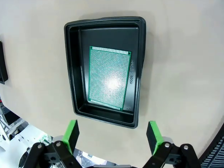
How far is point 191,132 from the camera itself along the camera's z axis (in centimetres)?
22.2

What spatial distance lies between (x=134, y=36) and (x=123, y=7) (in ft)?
0.18

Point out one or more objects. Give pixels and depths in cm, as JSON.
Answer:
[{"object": "tray", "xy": [70, 69], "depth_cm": 23.3}, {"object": "board", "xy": [109, 79], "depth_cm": 24.6}]

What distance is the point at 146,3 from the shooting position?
0.17m

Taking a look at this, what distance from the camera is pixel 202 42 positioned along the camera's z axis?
0.16 metres

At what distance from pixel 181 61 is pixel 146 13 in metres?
0.10

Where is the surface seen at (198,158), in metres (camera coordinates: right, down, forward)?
(0.225, 0.191, 0.235)

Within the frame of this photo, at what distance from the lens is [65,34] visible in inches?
8.13

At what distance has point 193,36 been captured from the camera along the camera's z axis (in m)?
0.17

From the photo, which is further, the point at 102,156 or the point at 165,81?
the point at 102,156

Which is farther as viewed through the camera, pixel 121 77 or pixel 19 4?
pixel 19 4

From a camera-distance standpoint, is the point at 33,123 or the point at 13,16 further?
the point at 33,123

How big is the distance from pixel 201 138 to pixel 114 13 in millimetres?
310

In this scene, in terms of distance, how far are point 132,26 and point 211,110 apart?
21.3 cm

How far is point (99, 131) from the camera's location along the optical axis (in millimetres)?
310

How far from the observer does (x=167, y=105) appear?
22.2cm

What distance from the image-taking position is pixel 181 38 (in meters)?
0.17

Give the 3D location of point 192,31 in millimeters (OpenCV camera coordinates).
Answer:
(126, -84, 163)
